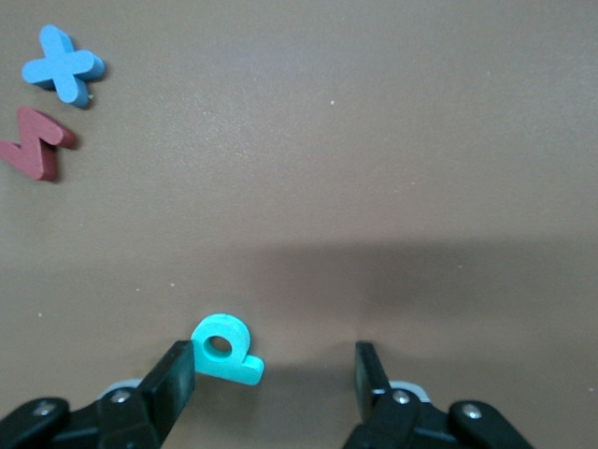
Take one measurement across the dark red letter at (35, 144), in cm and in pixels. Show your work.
Real size ≈ 2.5 cm
Endpoints: (21, 171), (51, 118)
Apparent size = √((51 − 21)² + (171 − 118)²) = 61 px
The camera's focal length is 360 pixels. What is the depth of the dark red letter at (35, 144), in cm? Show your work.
Distance = focal length × real size ÷ apparent size = 360 × 2.5 ÷ 61 = 14.8 cm
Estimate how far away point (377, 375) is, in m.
0.12
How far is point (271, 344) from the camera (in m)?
0.16
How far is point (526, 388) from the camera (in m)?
0.15
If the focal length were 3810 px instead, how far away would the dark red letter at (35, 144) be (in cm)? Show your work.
Distance = focal length × real size ÷ apparent size = 3810 × 2.5 ÷ 61 = 156.1 cm
